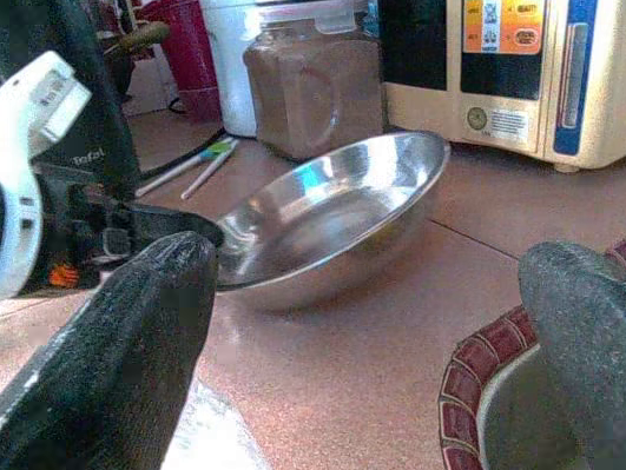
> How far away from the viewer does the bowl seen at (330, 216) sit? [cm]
30.8 centimetres
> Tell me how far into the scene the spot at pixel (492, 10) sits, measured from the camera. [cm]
33.7 centimetres
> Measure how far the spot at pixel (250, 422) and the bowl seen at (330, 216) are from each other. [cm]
14.9 centimetres
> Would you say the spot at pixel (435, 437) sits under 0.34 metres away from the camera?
yes
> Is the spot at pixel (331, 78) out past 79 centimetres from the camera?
no
